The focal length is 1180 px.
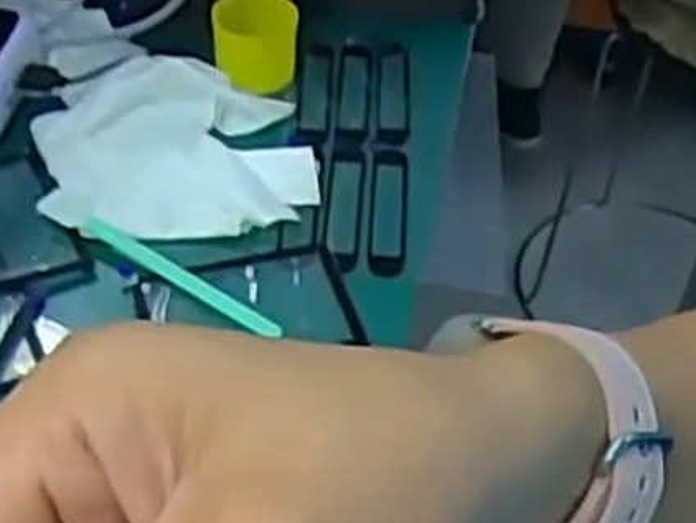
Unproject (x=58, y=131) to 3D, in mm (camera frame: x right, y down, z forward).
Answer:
(-127, -57, 520)

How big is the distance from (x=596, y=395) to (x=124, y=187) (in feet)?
1.00

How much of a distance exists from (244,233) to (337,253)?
0.04 metres

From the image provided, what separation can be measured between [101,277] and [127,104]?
99 mm

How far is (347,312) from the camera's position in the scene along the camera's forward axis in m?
0.47

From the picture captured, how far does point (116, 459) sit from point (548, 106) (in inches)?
64.67

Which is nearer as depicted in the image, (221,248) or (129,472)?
(129,472)

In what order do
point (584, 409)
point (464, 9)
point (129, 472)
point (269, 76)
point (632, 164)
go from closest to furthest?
point (129, 472)
point (584, 409)
point (269, 76)
point (464, 9)
point (632, 164)

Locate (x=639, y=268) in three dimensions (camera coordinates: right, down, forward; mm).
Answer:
(403, 9, 1637)

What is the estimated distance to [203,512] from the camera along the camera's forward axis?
17.4 cm

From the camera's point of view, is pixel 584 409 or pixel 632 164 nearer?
pixel 584 409

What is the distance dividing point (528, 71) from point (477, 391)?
164.1 cm

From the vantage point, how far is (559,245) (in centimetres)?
166.1

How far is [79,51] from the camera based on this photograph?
1.822 ft

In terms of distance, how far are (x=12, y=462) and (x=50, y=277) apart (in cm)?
29.7

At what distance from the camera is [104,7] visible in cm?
59.2

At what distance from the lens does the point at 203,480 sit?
0.18 meters

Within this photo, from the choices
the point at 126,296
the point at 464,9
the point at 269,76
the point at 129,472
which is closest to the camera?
the point at 129,472

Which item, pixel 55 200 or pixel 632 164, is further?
pixel 632 164

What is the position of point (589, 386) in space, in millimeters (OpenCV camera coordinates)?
(49, 25, 239)

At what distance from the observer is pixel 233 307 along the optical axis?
18.08 inches

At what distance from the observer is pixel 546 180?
173.8 centimetres

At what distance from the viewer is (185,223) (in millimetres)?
494
